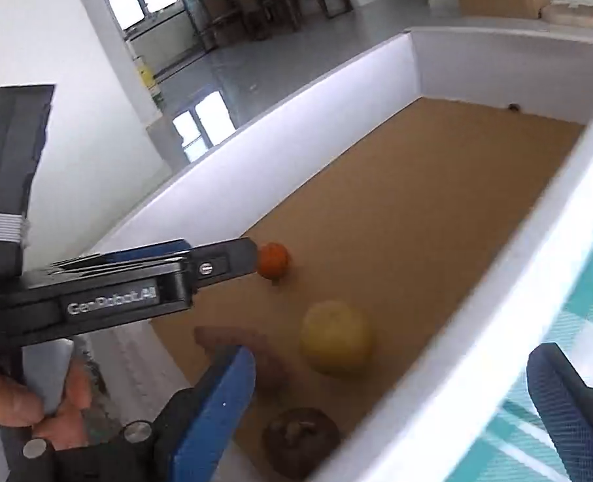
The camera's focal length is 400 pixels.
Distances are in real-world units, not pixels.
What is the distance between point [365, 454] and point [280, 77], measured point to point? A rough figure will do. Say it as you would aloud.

Two hundred eighty-five centimetres

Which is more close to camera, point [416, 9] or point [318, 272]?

Point [318, 272]

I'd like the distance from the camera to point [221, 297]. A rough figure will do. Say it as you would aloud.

Thirty-four centimetres

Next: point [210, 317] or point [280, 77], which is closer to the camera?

Point [210, 317]

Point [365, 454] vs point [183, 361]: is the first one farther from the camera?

Nope

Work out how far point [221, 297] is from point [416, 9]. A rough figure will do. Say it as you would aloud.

Three hundred fifty centimetres

